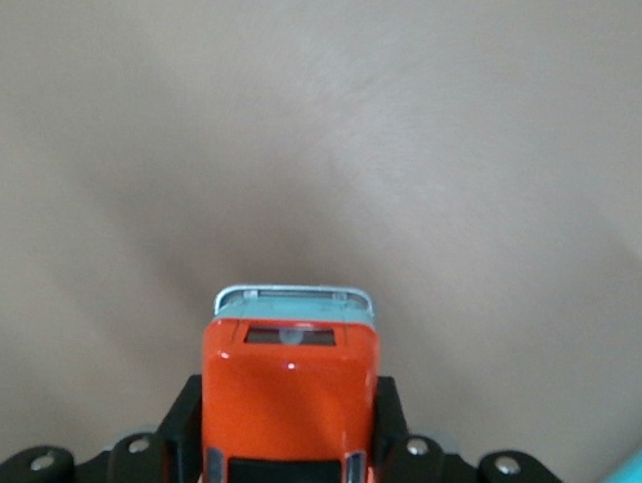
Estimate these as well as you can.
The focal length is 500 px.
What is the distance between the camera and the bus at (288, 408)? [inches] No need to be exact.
5 in

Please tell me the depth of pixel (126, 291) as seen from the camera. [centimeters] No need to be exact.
27 cm

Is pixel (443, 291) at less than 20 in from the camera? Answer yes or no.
yes

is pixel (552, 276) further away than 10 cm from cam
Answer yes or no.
yes

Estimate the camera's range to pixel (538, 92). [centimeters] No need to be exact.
25 cm

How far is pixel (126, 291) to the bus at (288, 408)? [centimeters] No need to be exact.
17 cm

